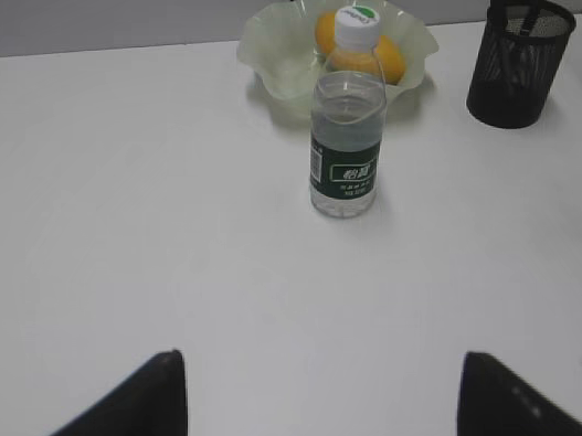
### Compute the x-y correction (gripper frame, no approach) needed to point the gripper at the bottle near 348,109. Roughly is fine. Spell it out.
Right twenty-five millimetres, up twenty-six millimetres.

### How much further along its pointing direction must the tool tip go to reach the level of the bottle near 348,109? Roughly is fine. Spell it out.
Three hundred thirteen millimetres.

